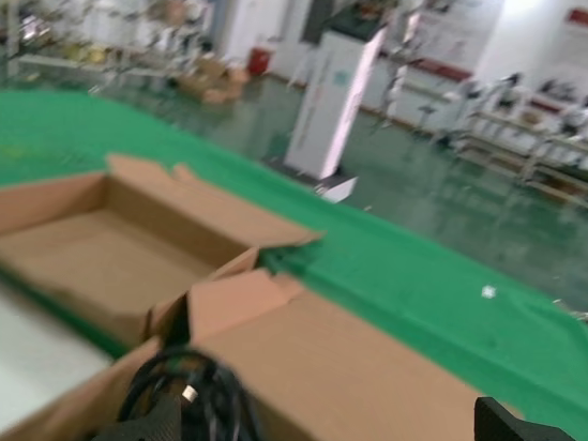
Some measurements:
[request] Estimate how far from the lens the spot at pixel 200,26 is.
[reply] 5.16 m
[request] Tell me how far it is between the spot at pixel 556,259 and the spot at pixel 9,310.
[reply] 3.93 m
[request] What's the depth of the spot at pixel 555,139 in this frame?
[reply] 5.39 m
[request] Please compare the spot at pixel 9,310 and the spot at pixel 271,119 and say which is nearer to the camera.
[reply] The spot at pixel 9,310
